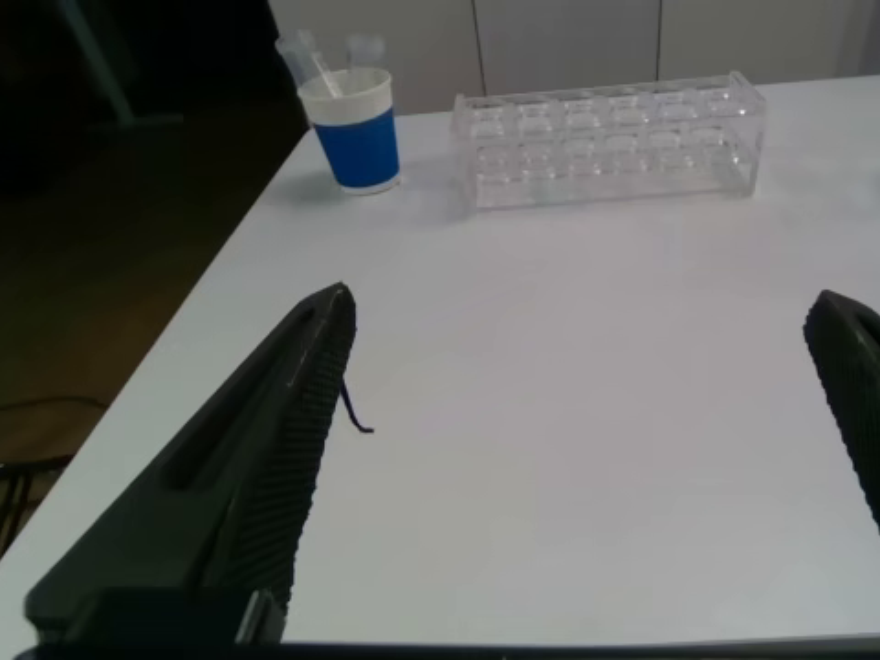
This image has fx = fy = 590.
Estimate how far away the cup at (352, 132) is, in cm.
51.3
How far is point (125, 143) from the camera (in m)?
2.930
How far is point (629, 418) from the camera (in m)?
0.316
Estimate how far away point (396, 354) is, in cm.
37.0
